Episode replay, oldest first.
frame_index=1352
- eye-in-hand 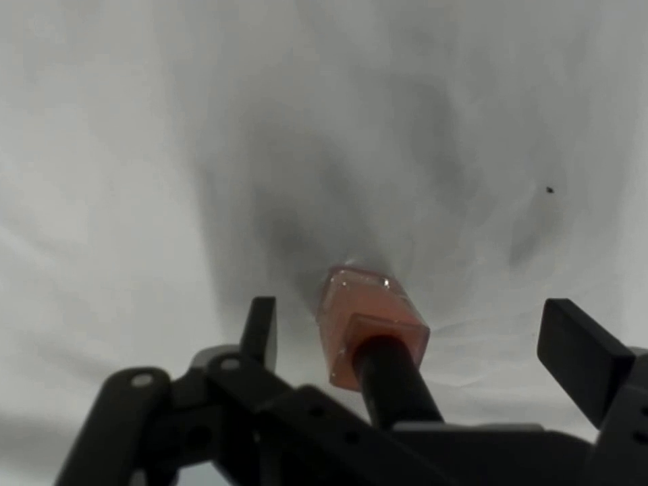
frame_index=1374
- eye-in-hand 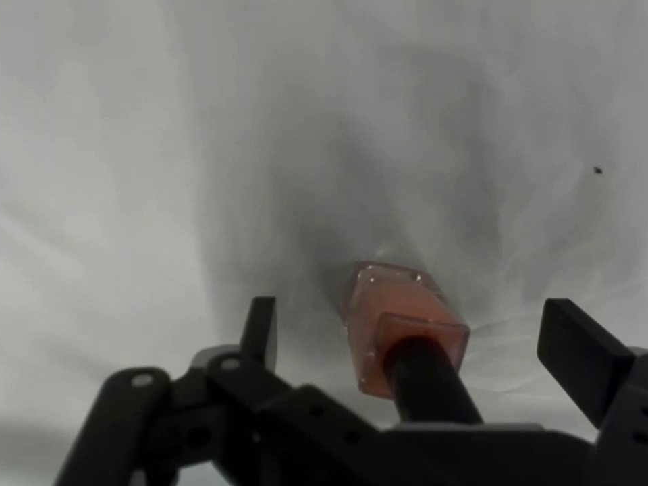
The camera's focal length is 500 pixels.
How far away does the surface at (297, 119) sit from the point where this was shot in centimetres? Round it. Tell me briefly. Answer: Roughly 16 cm.
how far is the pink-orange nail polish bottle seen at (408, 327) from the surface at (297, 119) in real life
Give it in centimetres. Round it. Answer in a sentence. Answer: It's about 7 cm.
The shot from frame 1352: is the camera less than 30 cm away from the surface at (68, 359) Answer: yes
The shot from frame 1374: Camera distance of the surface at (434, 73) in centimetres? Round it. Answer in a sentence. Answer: That's 16 cm.
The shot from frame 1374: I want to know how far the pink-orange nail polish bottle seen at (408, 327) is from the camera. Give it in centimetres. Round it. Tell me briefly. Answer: 14 cm.
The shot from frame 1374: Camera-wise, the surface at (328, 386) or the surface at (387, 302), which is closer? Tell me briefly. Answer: The surface at (387, 302), I think.
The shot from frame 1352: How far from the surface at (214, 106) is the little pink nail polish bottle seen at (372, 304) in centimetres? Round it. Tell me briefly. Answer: Around 8 cm.
